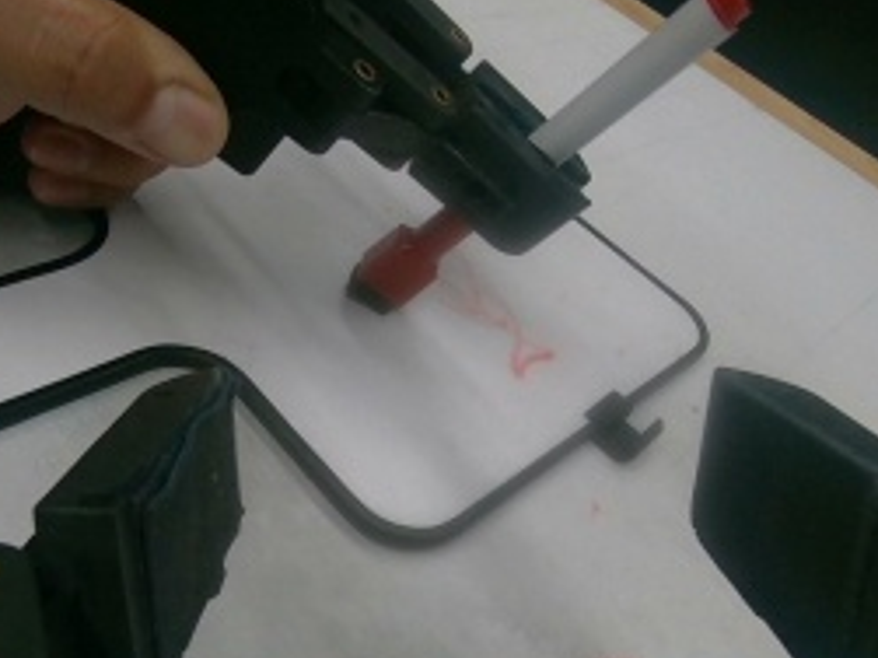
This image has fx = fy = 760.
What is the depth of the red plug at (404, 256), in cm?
21.6
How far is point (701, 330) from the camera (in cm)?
26.7
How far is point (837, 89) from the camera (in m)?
1.570
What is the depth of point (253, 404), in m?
0.193
